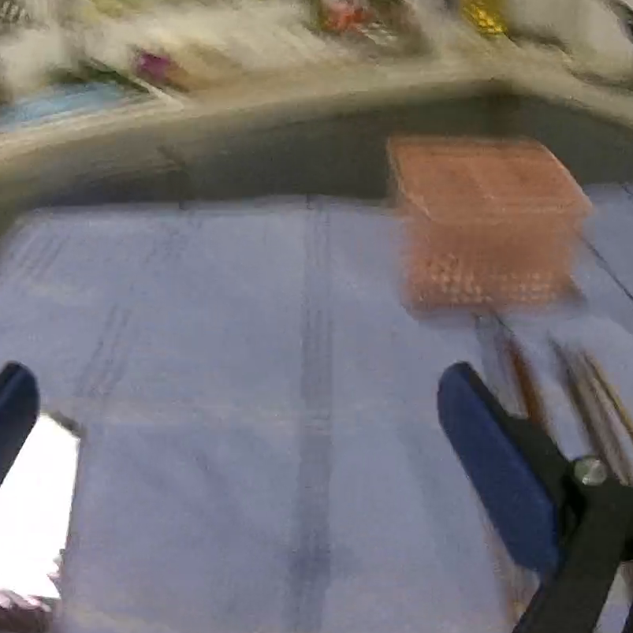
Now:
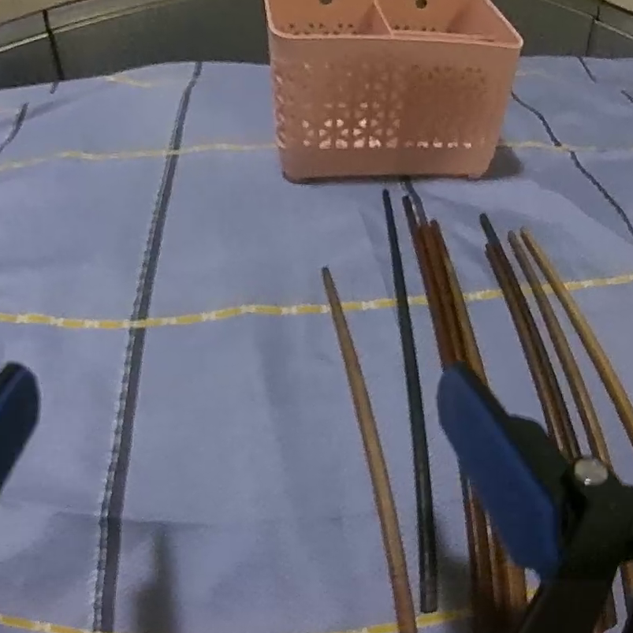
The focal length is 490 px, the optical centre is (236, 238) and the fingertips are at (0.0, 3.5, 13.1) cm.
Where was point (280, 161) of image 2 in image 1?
[400, 296]
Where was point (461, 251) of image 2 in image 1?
[539, 368]
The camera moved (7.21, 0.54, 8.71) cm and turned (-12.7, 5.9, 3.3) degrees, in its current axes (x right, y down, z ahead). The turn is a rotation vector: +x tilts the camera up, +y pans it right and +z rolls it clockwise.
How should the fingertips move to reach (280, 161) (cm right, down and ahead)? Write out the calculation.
In image 1: (400, 296)
Lens distortion: too large to triangulate
Depth ≈ 32.0 cm
Right of the camera = (x - centre x) × depth / focal length = (280 - 236) × 32.0 / 490 = 2.9 cm
Down from the camera = (y - centre y) × depth / focal length = (161 - 238) × 32.0 / 490 = -5.0 cm
Offset = (right, down, depth) - fingertips = (2.9, -5.0, 32.0) - (0.0, 3.5, 13.1) = (2.9, -8.5, 18.9) cm
If I closed now, would that point be between the fingertips? no
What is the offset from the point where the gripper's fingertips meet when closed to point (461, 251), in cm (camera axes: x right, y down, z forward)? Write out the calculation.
In image 1: (539, 368)
Lens distortion: too large to triangulate
Depth ≈ 26.4 cm
Right of the camera ≈ 13.1 cm
Down from the camera ≈ 0.8 cm
Offset = (right, down, depth) - fingertips = (13.1, 0.8, 26.4) - (0.0, 3.5, 13.1) = (13.1, -2.7, 13.3) cm
If I closed now, would that point be between the fingertips? no
